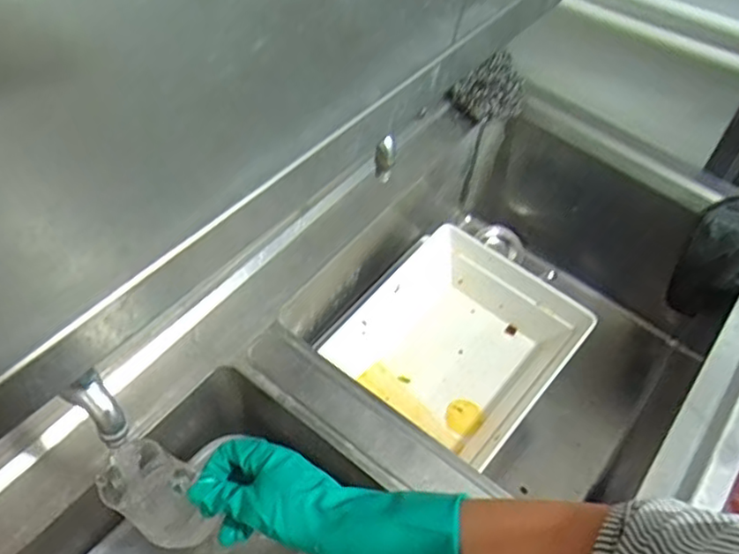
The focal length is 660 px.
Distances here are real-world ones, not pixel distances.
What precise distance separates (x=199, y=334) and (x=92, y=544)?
24.3 centimetres

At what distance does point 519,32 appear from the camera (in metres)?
0.920

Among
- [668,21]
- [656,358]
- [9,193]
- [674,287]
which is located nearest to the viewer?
[9,193]

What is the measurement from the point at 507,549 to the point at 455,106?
2.383 feet

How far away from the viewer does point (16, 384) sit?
9.76 inches

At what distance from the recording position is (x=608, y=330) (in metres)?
1.139

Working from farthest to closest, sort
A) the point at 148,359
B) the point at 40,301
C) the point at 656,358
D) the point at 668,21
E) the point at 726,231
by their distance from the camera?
1. the point at 656,358
2. the point at 726,231
3. the point at 668,21
4. the point at 148,359
5. the point at 40,301

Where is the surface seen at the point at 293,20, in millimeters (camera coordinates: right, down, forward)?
(-47, -157, 406)

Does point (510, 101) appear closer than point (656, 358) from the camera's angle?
Yes

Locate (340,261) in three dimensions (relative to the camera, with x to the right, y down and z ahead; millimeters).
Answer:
(-39, -21, 894)

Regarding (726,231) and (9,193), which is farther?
(726,231)

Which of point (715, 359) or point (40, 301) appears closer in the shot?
point (40, 301)

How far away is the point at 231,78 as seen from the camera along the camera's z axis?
14.29 inches

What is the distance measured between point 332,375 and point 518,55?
1.888ft

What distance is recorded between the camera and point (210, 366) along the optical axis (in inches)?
28.62

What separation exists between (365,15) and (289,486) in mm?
363

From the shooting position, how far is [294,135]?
33.7cm

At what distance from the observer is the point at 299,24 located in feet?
1.327

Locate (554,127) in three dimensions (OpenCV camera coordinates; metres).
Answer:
(0.279, -0.226, 1.003)

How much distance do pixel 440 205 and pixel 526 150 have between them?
0.564 ft

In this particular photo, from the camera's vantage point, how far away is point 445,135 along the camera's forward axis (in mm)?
1043

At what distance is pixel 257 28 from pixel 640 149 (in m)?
0.748

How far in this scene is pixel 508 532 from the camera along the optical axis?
1.439ft
